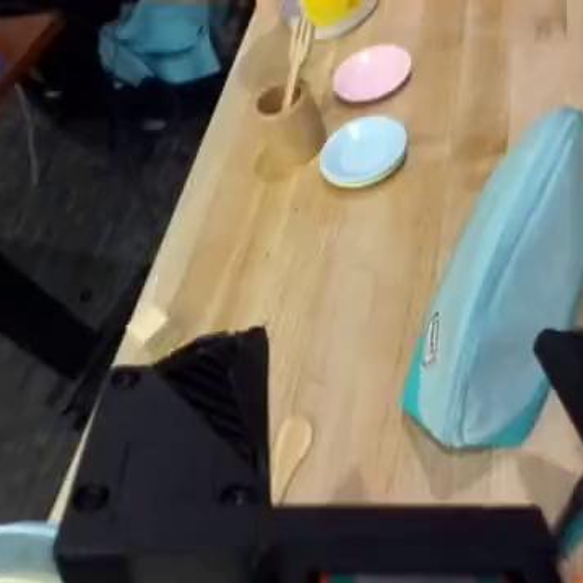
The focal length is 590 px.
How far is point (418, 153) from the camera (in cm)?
51.9
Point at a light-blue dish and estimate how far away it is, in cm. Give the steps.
Pixel: (366, 146)
Opposite edges: (322, 151), (405, 151)
Span in pixels = 405 - 322 = 83 px
Physical span ≈ 7.6 cm
Depth = focal length * physical span / span in pixels = 590 * 7.6 / 83 = 54.0 cm
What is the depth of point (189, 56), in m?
2.053
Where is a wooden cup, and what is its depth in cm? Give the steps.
Pixel: (294, 127)
Opposite edges: (264, 132), (318, 115)
Span in pixels = sqrt((318 - 264)^2 + (132 - 115)^2) = 57 px
Physical span ≈ 5.3 cm
Depth = focal length * physical span / span in pixels = 590 * 5.3 / 57 = 54.9 cm
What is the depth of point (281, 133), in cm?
54.3
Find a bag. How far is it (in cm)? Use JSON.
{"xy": [510, 286], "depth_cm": 32.1}
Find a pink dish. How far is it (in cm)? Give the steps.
Pixel: (374, 72)
Opposite edges: (335, 92), (408, 55)
Span in pixels = sqrt((408 - 335)^2 + (92 - 55)^2) = 82 px
Physical span ≈ 7.8 cm
Depth = focal length * physical span / span in pixels = 590 * 7.8 / 82 = 56.1 cm
